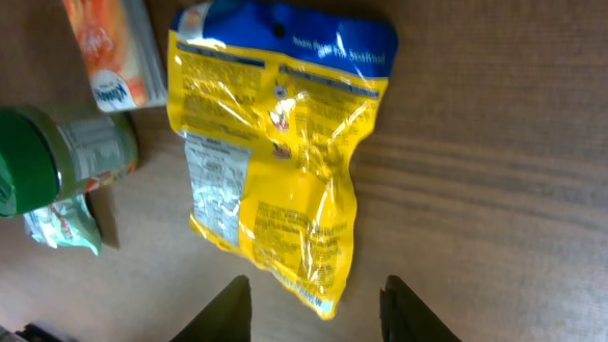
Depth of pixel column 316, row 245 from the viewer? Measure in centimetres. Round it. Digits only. 18
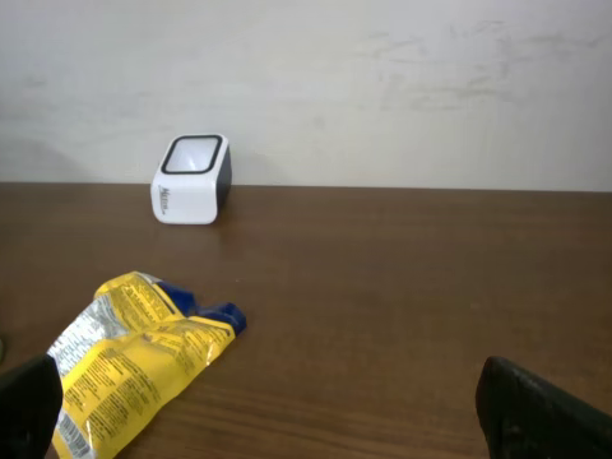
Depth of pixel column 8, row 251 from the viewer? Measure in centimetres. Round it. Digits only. 49
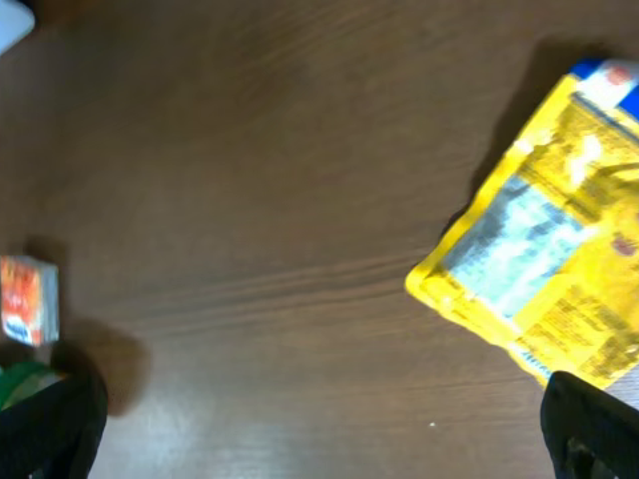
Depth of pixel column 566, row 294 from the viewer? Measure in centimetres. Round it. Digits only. 24
